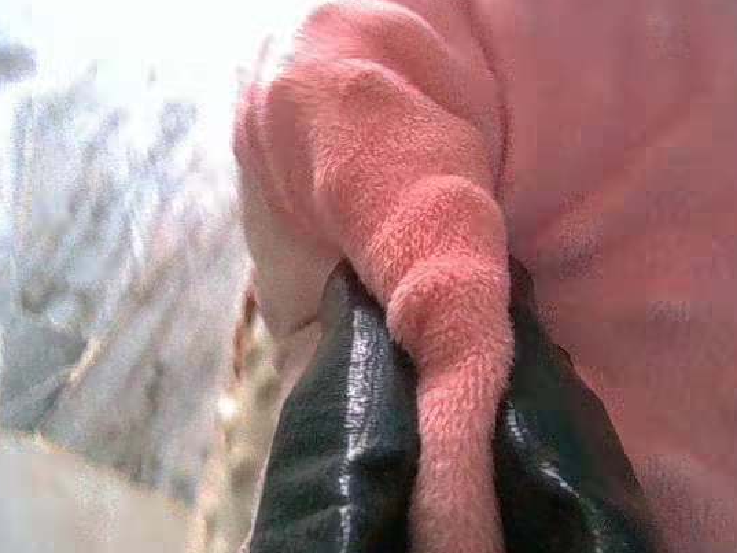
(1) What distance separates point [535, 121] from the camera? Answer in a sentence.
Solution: In camera coordinates, point [535, 121] has a depth of 9.7 cm.
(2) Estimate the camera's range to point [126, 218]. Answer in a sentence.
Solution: In this image, the depth of point [126, 218] is roughly 64.3 cm.
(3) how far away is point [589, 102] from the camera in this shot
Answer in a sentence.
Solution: Point [589, 102] sits 9.9 cm from the camera.
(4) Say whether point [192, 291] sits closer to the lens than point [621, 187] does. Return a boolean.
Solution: false
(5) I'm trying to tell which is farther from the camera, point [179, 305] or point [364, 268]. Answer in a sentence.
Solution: Between point [364, 268] and point [179, 305], the one that lies farther from the camera is point [179, 305].
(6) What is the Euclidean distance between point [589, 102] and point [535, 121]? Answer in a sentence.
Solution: From point [589, 102] to point [535, 121] it is 1.2 cm.
